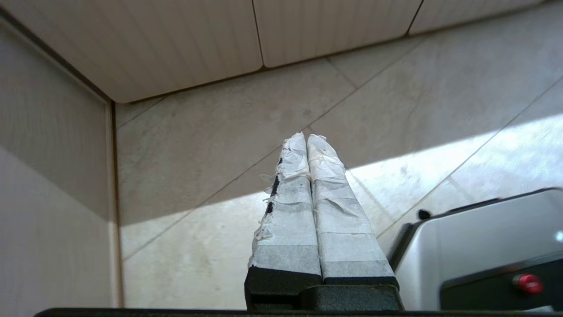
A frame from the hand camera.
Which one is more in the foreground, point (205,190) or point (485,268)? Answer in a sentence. Point (485,268) is nearer.
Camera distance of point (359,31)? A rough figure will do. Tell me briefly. Approximately 766 mm.
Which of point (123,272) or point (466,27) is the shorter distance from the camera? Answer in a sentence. Point (123,272) is closest.
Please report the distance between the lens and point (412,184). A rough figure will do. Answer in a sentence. I'd say 730 mm.
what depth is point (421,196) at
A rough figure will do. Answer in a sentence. It's about 719 mm away.
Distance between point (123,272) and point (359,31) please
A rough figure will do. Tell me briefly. Around 864 mm, point to point.
